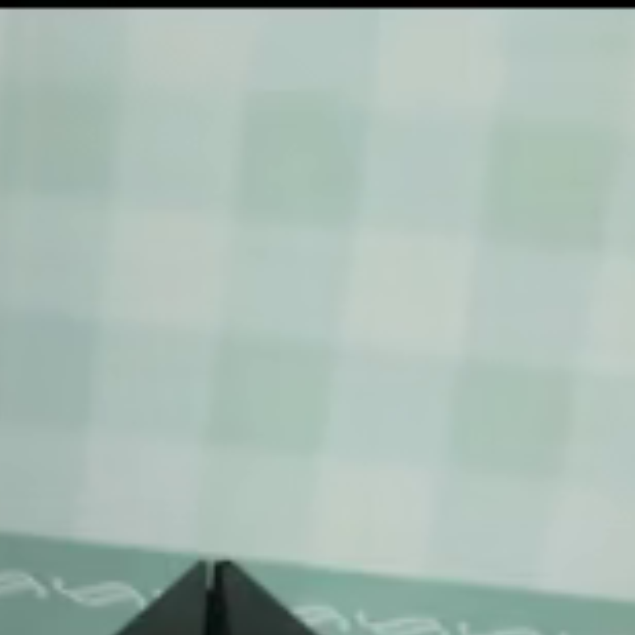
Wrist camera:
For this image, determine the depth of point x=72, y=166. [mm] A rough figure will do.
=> 326
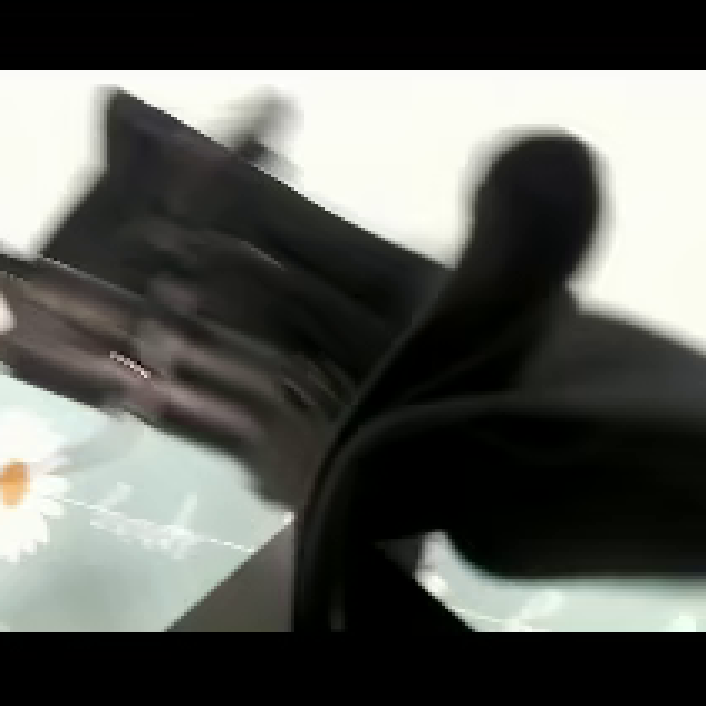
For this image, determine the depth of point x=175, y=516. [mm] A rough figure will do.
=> 542
